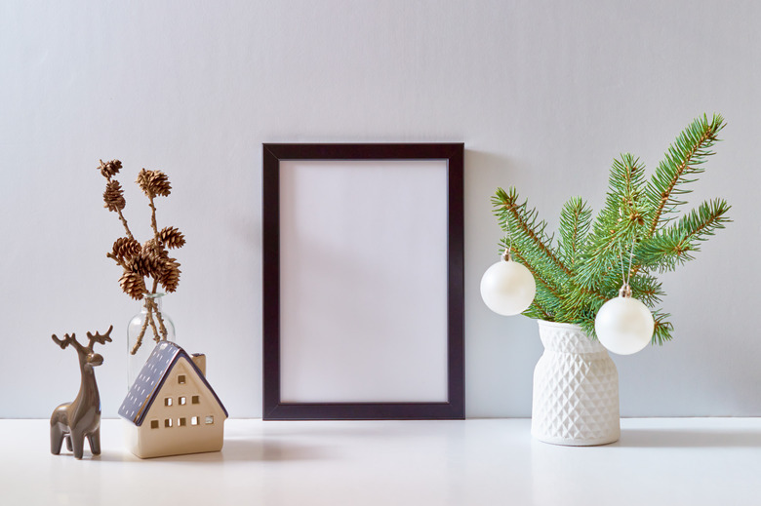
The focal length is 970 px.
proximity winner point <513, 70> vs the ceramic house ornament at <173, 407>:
the ceramic house ornament at <173, 407>
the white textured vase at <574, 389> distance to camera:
1.130 m
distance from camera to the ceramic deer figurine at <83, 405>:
1.076 m
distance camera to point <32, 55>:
1.248 m
